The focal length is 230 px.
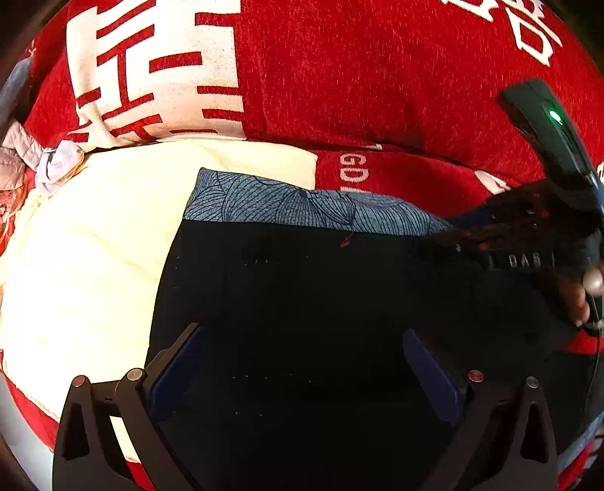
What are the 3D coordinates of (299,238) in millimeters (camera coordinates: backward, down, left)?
(-176, -15, 3)

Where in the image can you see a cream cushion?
[94, 246]

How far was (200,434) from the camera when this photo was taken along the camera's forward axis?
0.338 feet

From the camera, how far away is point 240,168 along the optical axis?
235 mm

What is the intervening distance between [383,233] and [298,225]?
0.221 ft

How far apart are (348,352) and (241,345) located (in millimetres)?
66

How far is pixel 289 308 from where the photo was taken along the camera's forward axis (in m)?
0.149

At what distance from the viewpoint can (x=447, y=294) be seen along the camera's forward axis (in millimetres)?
148

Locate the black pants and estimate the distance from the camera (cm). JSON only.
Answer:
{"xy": [302, 295], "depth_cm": 15.3}

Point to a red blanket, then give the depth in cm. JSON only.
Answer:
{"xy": [377, 76], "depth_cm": 18.4}

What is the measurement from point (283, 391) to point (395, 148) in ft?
0.984

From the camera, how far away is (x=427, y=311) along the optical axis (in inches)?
5.66

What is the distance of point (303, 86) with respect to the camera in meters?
0.217

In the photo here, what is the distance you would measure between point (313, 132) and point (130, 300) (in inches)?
10.59

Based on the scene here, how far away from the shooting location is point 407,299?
149 millimetres

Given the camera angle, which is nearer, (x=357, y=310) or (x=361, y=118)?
(x=357, y=310)

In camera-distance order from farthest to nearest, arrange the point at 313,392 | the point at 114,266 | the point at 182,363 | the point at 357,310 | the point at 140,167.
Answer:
the point at 140,167 → the point at 114,266 → the point at 357,310 → the point at 313,392 → the point at 182,363

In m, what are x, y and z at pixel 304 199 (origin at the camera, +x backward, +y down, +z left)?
(-0.190, -0.048, 0.000)

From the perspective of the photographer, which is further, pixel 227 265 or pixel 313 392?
pixel 227 265

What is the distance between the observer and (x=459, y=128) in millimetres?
208
